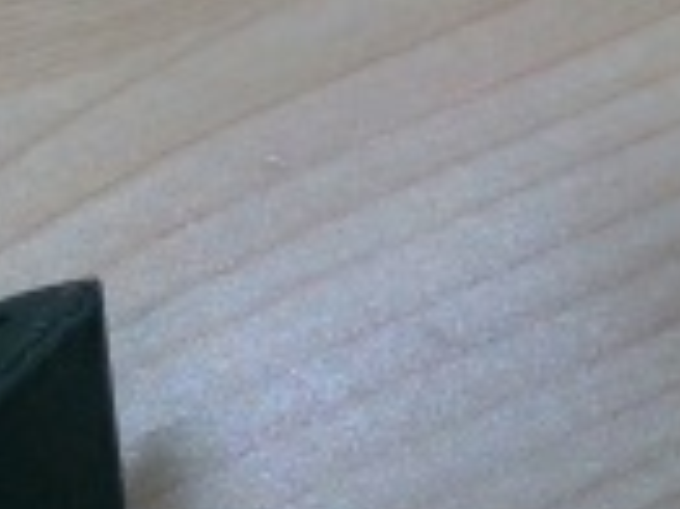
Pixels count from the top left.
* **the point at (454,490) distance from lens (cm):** 10.2
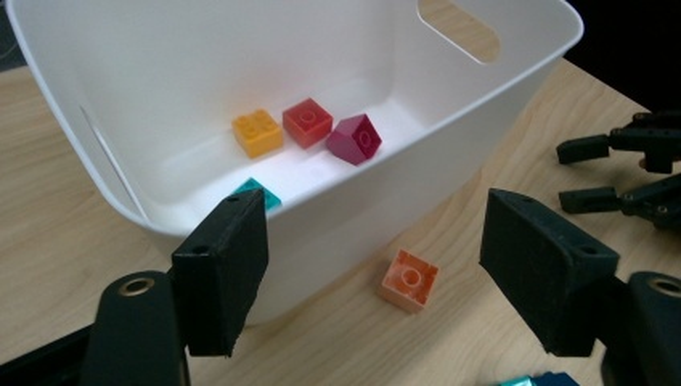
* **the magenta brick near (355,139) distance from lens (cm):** 28.5
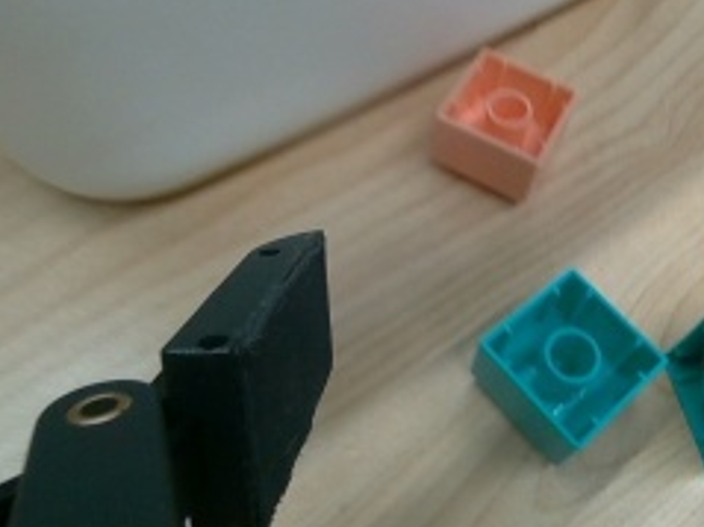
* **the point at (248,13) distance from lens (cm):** 14.1
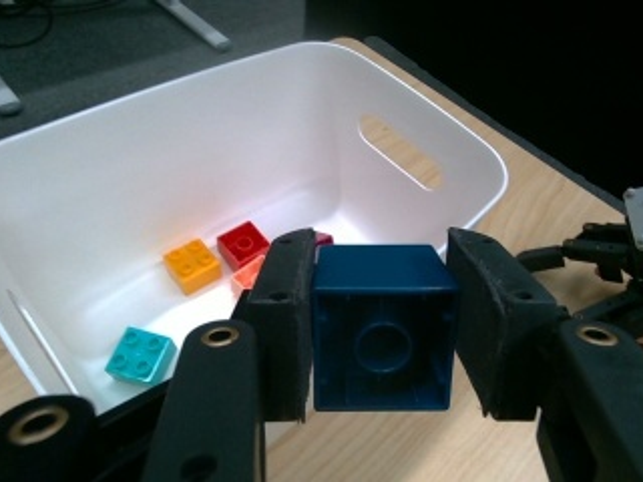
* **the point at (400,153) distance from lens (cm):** 47.7
